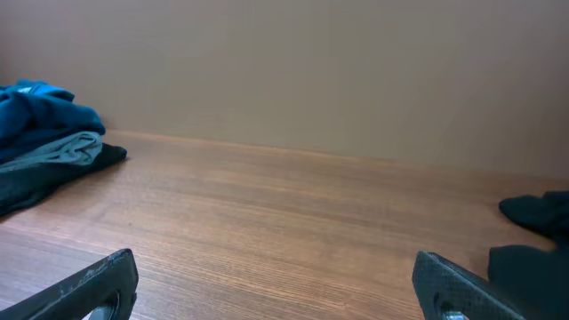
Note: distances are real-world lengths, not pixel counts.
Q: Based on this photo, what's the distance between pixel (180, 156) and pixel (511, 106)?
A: Going straight from pixel (180, 156) to pixel (511, 106) covers 63.4 centimetres.
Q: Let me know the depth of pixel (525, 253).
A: The z-distance from the camera to pixel (525, 253) is 31.6 centimetres.
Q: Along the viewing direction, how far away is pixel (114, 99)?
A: The distance from the camera to pixel (114, 99) is 72.8 centimetres.
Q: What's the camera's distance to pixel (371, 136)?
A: From where the picture was taken, pixel (371, 136) is about 59.1 centimetres away.
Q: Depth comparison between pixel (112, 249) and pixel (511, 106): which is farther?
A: When pixel (112, 249) and pixel (511, 106) are compared by camera distance, the farther is pixel (511, 106).
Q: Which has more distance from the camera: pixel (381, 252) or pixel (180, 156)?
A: Of pixel (180, 156) and pixel (381, 252), the more remote from the camera is pixel (180, 156).
